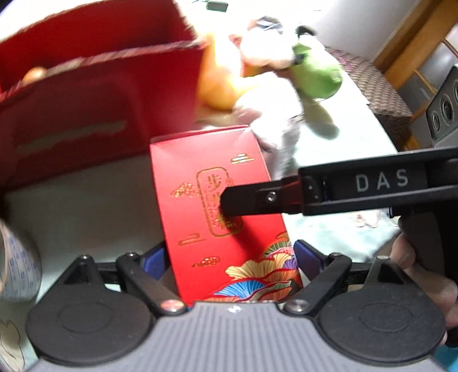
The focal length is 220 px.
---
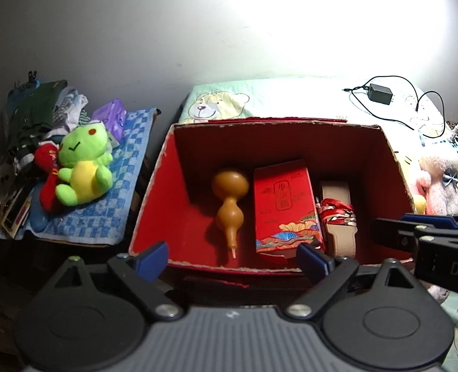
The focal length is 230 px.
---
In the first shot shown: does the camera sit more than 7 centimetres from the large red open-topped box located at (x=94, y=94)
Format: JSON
{"answer": true}
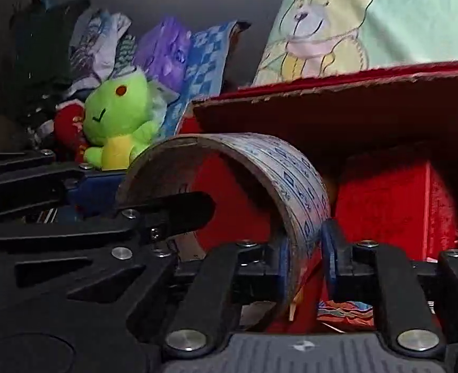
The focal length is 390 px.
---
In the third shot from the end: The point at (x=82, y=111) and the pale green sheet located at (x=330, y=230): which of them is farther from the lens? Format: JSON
{"answer": "pale green sheet located at (x=330, y=230)"}
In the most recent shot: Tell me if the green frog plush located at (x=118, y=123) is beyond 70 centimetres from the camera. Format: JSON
{"answer": false}
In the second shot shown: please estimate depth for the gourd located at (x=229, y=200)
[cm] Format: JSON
{"answer_cm": 32}
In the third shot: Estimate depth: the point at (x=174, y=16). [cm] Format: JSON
{"answer_cm": 66}
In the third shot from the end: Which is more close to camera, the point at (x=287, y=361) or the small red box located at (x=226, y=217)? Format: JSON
{"answer": "point at (x=287, y=361)"}
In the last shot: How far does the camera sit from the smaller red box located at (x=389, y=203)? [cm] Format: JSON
{"answer_cm": 25}
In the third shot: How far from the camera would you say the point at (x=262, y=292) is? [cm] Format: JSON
{"answer_cm": 10}
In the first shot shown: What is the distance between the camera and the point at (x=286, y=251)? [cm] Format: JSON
{"answer_cm": 14}
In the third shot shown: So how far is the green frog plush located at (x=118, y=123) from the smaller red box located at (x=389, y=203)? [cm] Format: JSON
{"answer_cm": 39}
